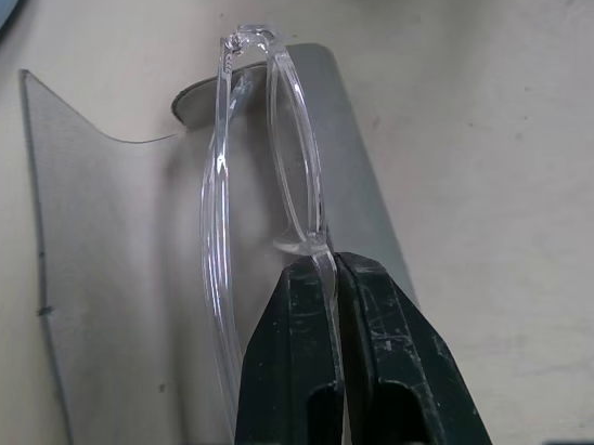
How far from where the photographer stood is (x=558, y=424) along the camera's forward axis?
4.84 inches

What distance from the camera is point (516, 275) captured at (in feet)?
0.433

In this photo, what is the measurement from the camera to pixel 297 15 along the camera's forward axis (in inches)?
6.15

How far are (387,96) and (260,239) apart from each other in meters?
0.067

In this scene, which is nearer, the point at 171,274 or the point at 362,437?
the point at 362,437

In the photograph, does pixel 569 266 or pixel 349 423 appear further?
pixel 569 266

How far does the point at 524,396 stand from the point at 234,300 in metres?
0.089

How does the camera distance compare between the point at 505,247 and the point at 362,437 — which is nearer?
the point at 362,437

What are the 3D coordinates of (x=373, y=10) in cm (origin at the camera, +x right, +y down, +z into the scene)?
(2.8, -7.7, 15.5)

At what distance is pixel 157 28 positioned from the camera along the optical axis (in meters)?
0.159

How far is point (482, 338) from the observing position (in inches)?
5.09

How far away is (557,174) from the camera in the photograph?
138 mm

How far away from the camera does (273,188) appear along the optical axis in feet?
0.435

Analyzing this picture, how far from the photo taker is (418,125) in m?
0.147

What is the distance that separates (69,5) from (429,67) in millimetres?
139

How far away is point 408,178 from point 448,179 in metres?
0.013

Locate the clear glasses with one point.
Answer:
(219, 187)

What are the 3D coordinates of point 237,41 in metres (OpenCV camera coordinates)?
(-0.019, -0.060, 0.139)
